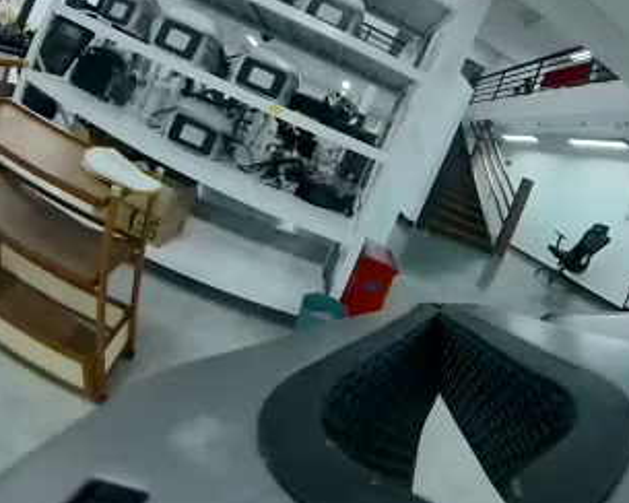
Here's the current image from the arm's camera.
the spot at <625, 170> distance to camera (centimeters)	290
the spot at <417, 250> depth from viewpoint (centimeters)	347
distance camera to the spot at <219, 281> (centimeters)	161
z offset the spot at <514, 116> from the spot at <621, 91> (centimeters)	220
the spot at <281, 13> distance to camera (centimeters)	115
